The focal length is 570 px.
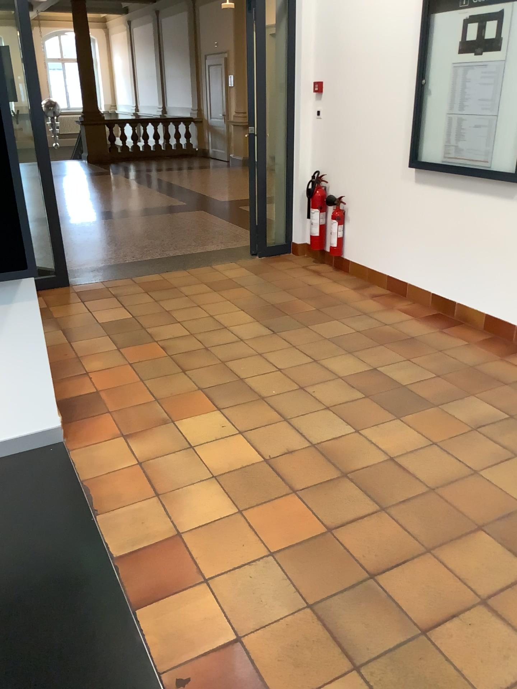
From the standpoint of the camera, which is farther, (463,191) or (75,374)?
(463,191)

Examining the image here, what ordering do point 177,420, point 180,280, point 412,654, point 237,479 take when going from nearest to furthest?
point 412,654, point 237,479, point 177,420, point 180,280

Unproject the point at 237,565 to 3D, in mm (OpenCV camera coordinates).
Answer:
(-70, 783, 1965)

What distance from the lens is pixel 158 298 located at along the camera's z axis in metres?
4.45

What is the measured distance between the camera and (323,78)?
4.98m

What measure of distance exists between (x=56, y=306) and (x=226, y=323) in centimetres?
133

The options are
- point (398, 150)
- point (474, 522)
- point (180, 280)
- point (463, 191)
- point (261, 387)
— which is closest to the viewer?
point (474, 522)

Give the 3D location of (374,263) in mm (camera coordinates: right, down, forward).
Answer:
(978, -613, 4793)

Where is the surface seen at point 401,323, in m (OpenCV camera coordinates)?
(1.01, -0.10, 4.01)

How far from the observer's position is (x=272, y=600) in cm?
183

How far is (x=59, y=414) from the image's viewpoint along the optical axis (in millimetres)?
2895

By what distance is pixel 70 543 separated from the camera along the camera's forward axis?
206 cm

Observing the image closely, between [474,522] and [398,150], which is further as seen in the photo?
[398,150]

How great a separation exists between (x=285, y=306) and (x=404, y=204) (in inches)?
46.6

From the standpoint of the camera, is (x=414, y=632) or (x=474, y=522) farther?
(x=474, y=522)

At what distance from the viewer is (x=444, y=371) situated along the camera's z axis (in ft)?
10.9

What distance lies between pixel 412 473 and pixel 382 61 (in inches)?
125

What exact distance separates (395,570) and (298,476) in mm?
603

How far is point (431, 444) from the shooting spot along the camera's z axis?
2643mm

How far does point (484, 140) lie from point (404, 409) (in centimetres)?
182

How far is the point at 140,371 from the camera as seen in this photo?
3.32 metres

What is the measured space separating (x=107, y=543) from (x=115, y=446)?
623 millimetres

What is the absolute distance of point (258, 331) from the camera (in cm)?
389
